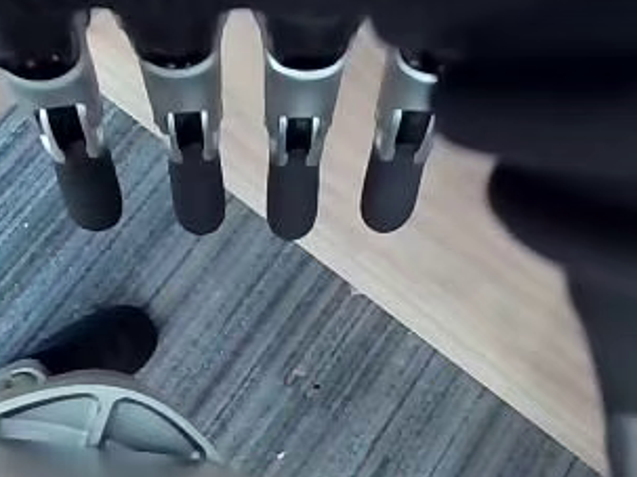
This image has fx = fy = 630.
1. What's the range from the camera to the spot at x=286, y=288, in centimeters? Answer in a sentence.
The spot at x=286, y=288 has a depth from the camera of 64.2 centimeters.
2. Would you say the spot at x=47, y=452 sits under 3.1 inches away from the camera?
Nope
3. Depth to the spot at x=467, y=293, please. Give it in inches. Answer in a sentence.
The spot at x=467, y=293 appears at a camera distance of 24.5 inches.
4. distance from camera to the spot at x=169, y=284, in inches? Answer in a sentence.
The range from the camera to the spot at x=169, y=284 is 24.3 inches.
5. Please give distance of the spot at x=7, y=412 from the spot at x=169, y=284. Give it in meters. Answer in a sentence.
The spot at x=7, y=412 and the spot at x=169, y=284 sit about 0.501 meters from each other.
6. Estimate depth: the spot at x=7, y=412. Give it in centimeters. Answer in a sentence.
From the lens, the spot at x=7, y=412 is about 12.2 centimeters away.
